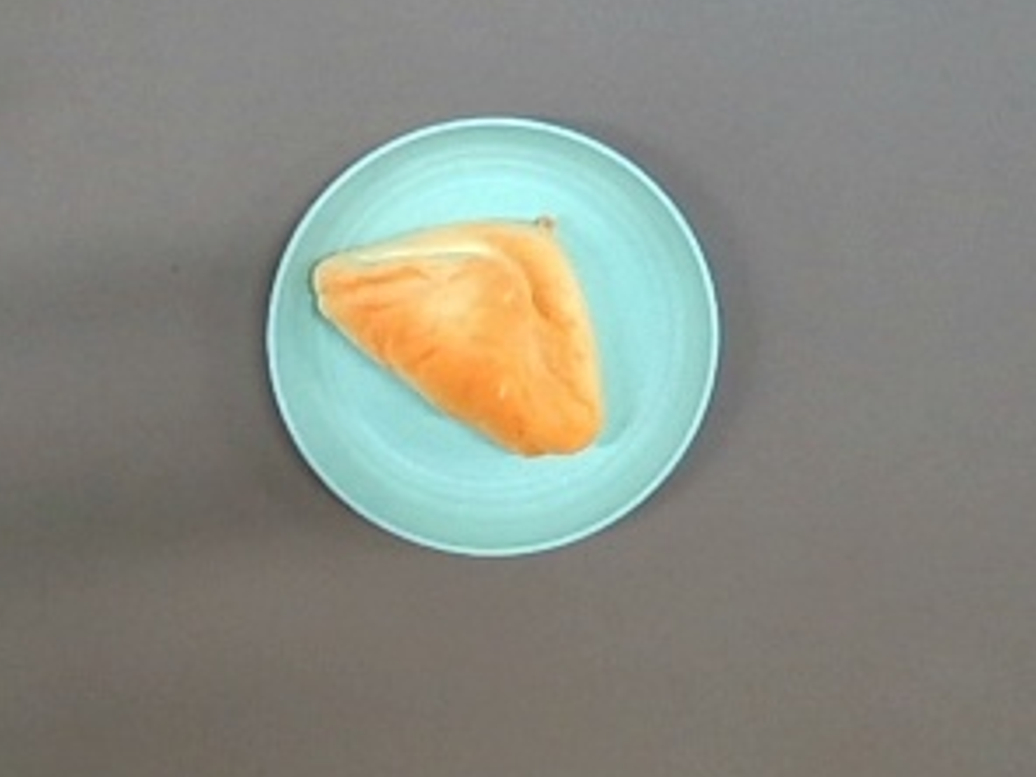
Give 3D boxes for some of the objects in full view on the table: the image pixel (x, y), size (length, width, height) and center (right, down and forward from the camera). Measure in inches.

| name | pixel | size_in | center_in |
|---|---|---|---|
| light green plate | [376, 446] | [7.7, 7.6, 0.8] | [-0.4, -0.8, 24.0] |

